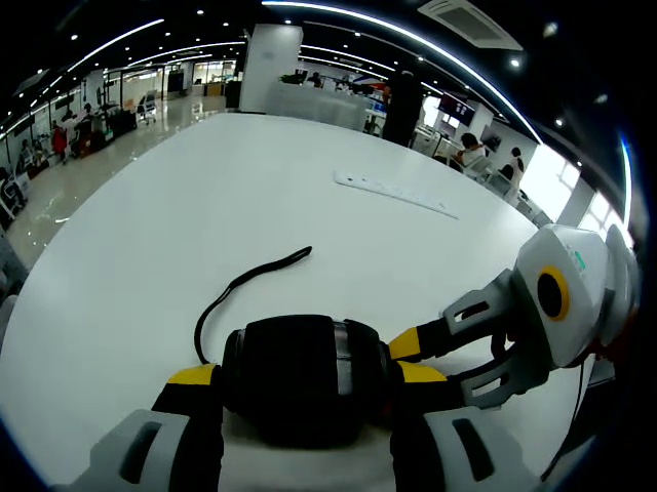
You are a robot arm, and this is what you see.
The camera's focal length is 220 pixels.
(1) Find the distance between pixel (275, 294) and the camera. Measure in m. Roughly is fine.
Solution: 0.19m
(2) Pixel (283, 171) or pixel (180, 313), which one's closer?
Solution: pixel (180, 313)
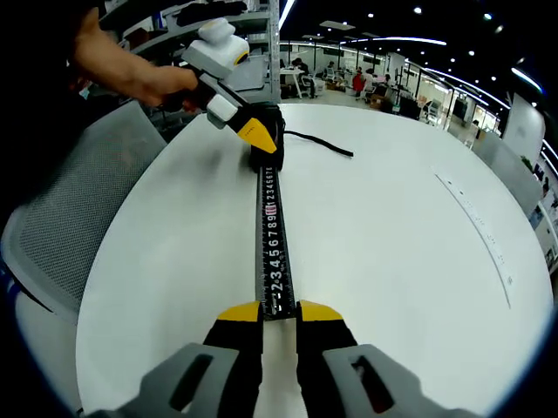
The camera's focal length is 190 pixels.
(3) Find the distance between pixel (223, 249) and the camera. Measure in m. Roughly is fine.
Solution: 0.17m
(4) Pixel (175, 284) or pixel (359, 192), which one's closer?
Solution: pixel (175, 284)
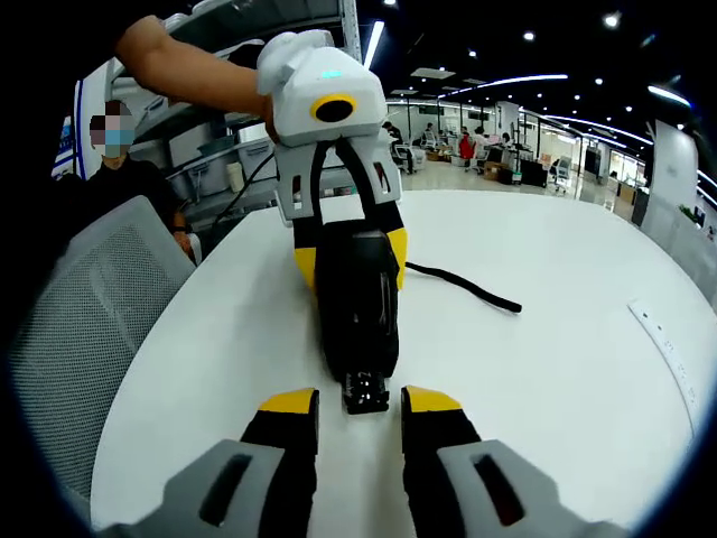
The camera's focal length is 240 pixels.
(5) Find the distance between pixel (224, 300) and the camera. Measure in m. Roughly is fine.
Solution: 0.23m
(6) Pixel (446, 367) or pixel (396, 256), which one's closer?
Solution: pixel (446, 367)
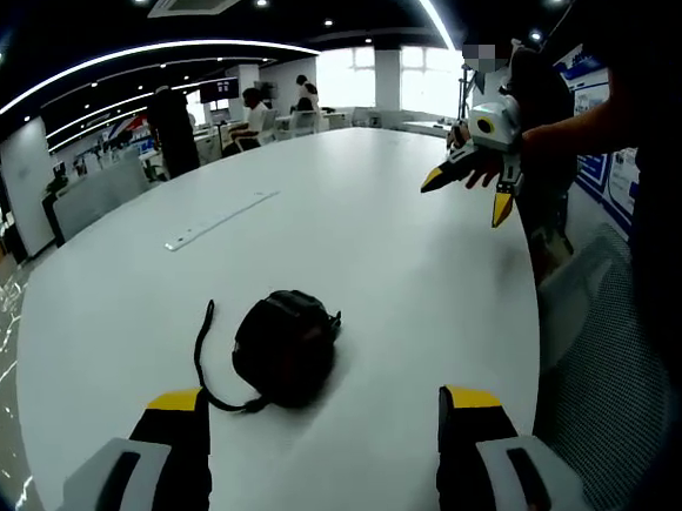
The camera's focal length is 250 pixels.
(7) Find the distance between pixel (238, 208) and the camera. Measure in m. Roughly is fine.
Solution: 0.53m
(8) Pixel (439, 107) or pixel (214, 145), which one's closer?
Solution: pixel (214, 145)
